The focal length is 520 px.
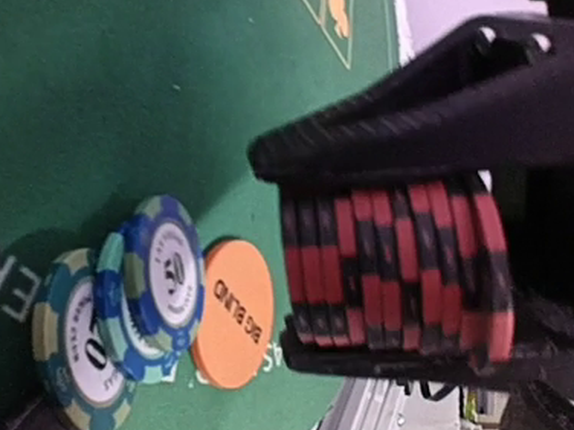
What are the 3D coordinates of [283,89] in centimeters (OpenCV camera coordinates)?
(-0.2, -5.1, 20.9)

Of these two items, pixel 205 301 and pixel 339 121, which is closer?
pixel 339 121

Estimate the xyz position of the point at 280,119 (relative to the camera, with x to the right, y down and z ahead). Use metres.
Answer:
(-0.003, -0.038, 0.206)

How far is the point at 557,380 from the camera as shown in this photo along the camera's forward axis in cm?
10.4

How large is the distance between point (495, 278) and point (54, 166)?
8.9 centimetres

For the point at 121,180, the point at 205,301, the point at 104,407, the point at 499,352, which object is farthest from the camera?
the point at 205,301

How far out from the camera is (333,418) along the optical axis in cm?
28.0

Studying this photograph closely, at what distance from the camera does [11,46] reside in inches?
3.59

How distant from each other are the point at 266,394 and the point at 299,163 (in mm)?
126

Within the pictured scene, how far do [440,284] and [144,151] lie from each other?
83 millimetres

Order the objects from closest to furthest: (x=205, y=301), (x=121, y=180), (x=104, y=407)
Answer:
(x=104, y=407), (x=121, y=180), (x=205, y=301)

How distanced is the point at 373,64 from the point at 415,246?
0.281 meters

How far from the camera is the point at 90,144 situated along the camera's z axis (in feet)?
0.373

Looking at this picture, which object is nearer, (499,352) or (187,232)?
(499,352)

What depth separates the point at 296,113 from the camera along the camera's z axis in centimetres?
22.3

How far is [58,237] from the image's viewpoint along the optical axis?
10.5cm

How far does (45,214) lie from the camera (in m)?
0.101

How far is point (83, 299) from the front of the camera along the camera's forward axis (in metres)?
0.100

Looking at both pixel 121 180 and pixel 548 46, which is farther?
pixel 121 180

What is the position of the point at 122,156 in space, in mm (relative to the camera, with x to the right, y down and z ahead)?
(-41, -14, 124)

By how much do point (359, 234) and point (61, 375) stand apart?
6.2 centimetres

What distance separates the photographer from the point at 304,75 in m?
0.230

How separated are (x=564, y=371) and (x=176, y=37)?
0.134 meters
